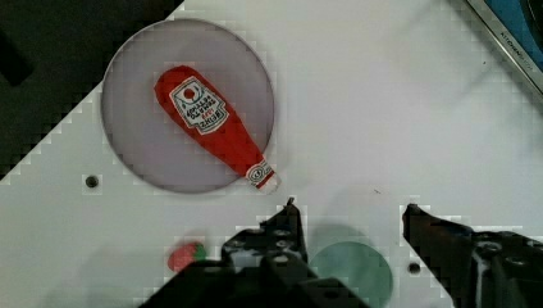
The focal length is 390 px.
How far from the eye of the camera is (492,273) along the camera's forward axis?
116mm

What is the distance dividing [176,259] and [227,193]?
0.116 m

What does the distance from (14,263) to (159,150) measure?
257 millimetres

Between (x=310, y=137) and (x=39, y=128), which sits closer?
(x=310, y=137)

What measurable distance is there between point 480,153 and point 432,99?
0.356ft

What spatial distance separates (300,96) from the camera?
1.868 ft

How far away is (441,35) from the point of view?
58.0 centimetres

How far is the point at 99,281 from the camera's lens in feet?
1.841

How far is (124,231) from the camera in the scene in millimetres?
563

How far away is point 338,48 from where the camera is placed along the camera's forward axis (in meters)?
0.568

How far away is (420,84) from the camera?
58.3cm

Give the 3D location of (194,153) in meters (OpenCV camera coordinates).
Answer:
(-0.119, 0.005, 0.562)

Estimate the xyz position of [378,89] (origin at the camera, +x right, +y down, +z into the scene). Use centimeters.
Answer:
(14.8, -8.9, 57.9)

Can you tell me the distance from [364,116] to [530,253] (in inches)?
18.63

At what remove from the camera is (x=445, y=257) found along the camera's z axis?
0.147 meters

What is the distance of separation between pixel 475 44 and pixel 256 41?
0.321m

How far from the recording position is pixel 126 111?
1.752 ft

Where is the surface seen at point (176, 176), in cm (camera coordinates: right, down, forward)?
(-14.4, 3.8, 56.2)

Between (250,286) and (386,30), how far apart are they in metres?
0.535

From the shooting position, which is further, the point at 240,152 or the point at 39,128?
the point at 39,128
